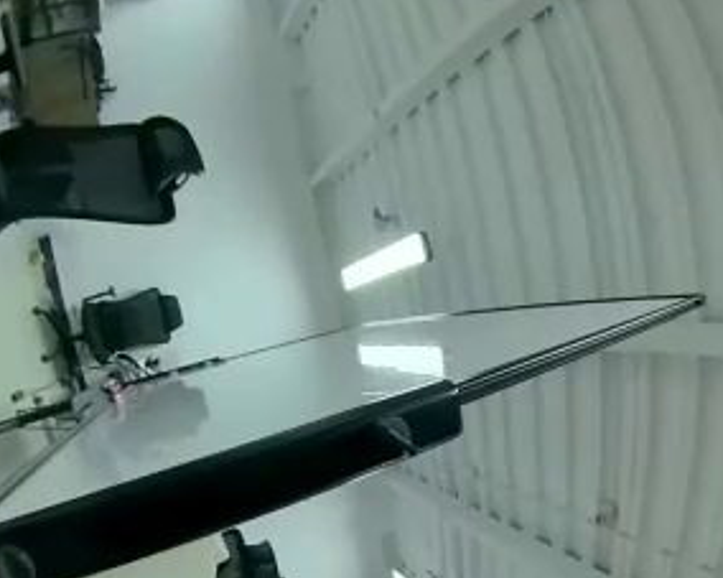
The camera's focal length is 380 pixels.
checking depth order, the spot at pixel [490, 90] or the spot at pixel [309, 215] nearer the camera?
I'd say the spot at pixel [490, 90].
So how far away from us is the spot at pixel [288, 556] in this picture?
Looks like 3.32m.
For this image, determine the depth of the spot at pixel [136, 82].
It's roughly 3.43m from the lens.
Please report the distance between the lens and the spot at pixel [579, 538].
1.88m.
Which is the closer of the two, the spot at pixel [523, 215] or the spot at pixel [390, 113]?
The spot at pixel [523, 215] sits closer.
